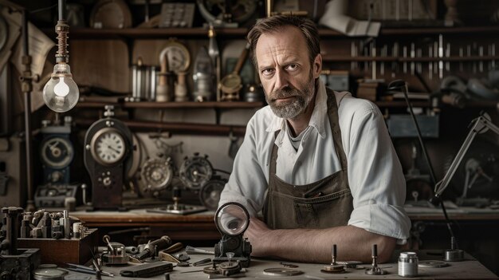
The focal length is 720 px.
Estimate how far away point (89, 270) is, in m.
2.82
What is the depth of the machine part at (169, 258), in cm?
307.4
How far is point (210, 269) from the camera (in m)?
2.76
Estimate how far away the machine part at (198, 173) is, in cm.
576.6
